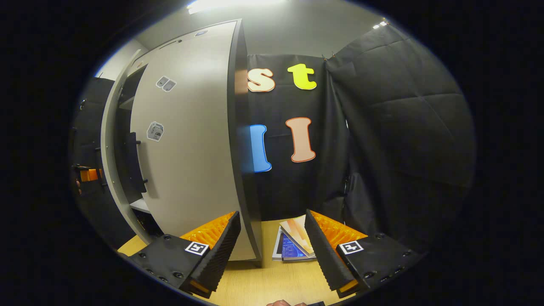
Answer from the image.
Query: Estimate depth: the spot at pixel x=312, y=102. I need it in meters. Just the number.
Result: 0.814
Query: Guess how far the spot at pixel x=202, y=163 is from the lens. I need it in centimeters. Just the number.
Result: 23.9
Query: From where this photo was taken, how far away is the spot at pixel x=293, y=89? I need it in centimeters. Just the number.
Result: 79.9
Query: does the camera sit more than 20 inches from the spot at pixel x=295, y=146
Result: yes
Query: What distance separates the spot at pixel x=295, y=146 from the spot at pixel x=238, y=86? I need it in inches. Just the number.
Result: 23.0
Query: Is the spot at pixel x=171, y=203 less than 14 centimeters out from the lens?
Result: no
